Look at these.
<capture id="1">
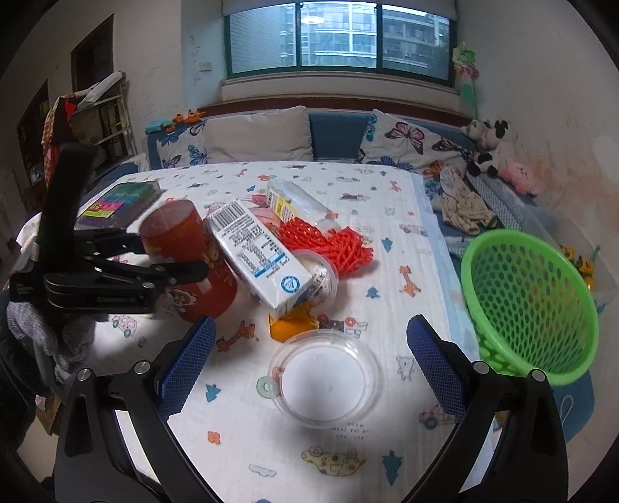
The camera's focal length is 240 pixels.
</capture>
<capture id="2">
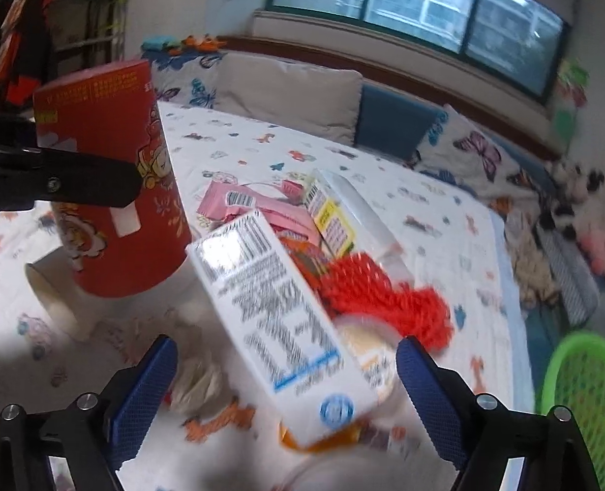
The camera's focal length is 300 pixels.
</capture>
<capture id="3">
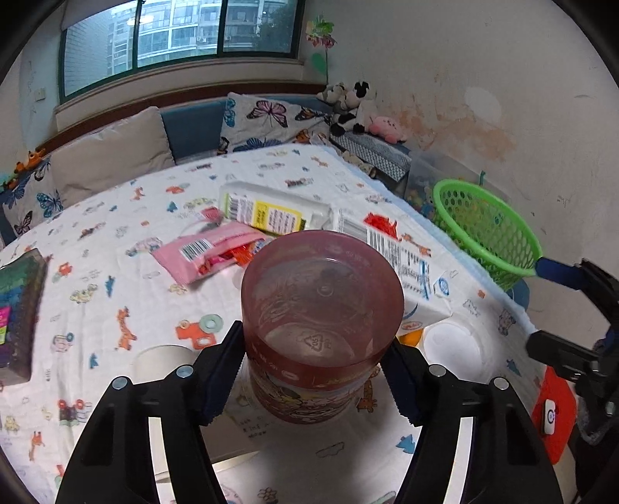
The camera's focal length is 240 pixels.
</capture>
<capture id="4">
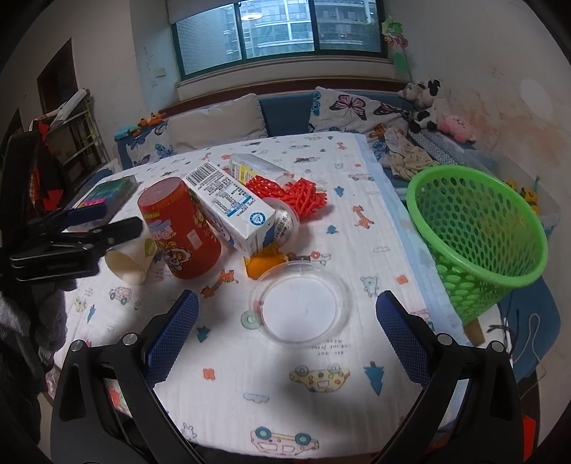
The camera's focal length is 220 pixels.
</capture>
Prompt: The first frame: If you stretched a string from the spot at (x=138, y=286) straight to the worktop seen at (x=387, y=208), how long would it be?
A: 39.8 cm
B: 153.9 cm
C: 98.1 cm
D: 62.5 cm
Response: A: 39.8 cm

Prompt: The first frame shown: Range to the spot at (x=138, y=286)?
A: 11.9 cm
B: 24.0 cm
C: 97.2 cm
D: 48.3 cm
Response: A: 11.9 cm

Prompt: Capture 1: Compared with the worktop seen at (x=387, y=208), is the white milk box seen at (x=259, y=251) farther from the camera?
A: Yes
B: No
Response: B: No

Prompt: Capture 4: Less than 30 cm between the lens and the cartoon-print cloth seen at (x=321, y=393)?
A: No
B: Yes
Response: B: Yes

